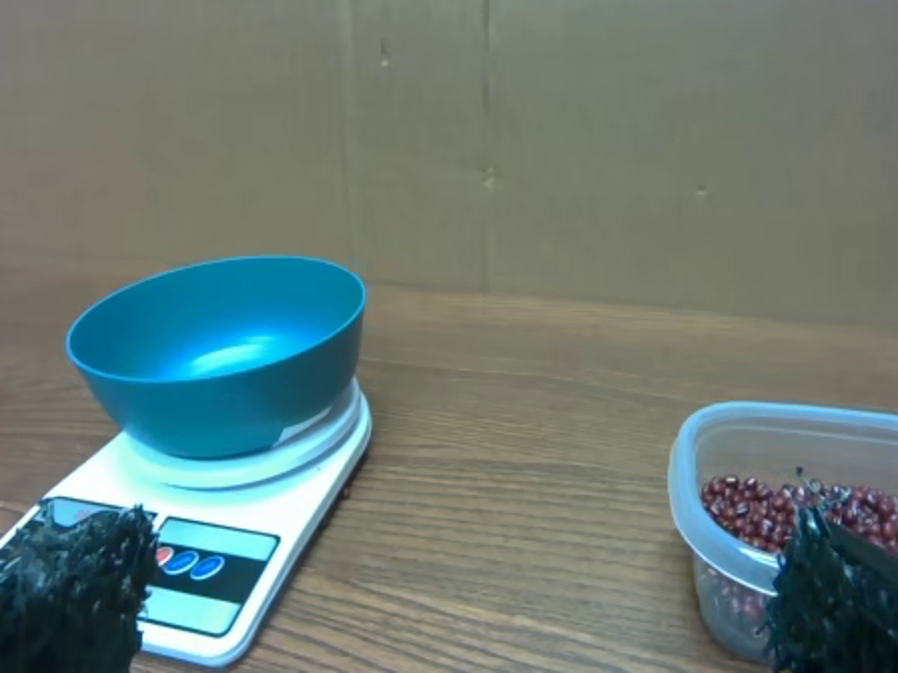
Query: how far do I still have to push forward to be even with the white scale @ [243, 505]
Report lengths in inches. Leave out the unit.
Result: 7.8
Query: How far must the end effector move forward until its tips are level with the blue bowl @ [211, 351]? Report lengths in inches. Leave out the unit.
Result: 12.8
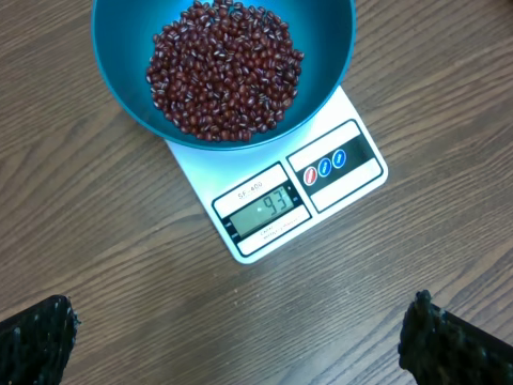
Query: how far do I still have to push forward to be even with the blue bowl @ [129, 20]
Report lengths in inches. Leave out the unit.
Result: 8.2
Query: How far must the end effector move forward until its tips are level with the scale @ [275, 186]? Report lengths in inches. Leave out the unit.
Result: 7.6
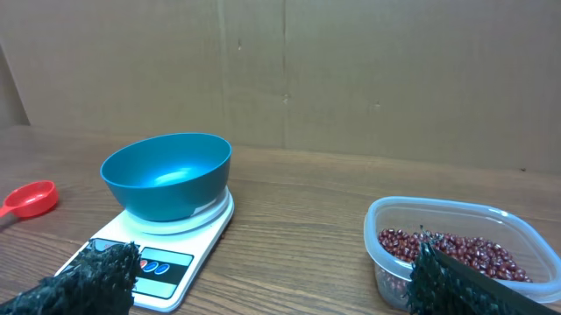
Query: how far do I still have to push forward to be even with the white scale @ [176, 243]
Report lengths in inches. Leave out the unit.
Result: 7.6
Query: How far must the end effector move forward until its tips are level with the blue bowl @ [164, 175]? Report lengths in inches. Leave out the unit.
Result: 12.7
